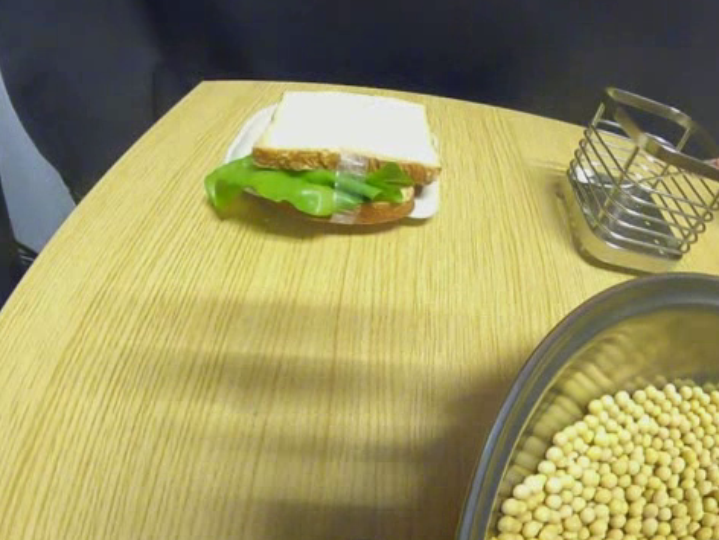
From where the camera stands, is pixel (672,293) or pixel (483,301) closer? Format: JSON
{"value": "pixel (672,293)"}
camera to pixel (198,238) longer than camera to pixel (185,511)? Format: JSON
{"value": true}
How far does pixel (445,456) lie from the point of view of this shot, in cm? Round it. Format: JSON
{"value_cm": 17}
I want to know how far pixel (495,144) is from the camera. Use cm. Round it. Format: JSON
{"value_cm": 36}
